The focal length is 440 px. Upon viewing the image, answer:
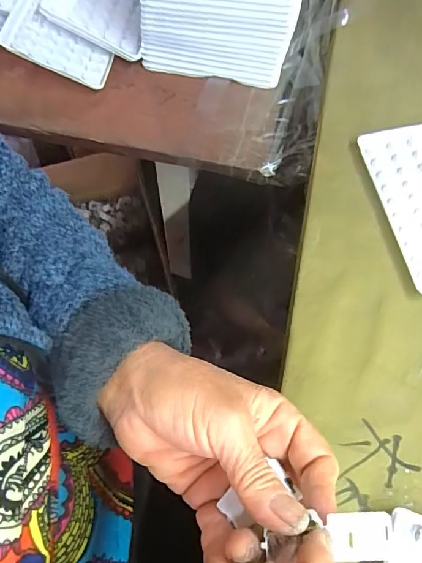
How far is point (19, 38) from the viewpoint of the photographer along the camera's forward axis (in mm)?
397

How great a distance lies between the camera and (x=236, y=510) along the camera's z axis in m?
0.207

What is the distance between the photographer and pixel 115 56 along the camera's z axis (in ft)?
1.404

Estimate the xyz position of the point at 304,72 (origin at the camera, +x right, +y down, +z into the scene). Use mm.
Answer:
(83, -186, 416)

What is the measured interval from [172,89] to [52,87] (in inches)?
4.46

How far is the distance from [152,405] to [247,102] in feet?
1.025

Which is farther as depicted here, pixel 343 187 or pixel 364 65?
pixel 364 65

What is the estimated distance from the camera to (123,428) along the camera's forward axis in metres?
0.225

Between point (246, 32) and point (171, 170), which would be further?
point (171, 170)

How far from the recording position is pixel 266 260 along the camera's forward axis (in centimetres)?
103.2

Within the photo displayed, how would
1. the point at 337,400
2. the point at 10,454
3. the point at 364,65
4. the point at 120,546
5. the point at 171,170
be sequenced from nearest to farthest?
the point at 10,454
the point at 337,400
the point at 120,546
the point at 364,65
the point at 171,170

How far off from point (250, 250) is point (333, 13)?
654 mm

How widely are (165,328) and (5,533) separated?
126 millimetres

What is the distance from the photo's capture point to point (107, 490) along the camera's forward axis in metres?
0.323

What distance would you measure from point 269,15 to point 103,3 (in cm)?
16.2

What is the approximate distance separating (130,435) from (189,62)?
34.3 cm

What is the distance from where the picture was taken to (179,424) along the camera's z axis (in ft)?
0.672

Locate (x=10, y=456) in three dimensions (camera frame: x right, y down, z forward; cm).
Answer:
(-10.2, 8.9, 21.3)

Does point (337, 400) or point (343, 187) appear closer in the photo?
point (337, 400)

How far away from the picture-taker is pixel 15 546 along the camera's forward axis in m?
0.199

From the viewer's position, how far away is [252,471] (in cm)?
19.4

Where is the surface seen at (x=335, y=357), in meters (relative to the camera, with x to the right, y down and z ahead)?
(0.079, 0.049, 0.279)

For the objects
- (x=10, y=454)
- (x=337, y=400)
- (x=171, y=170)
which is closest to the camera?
(x=10, y=454)
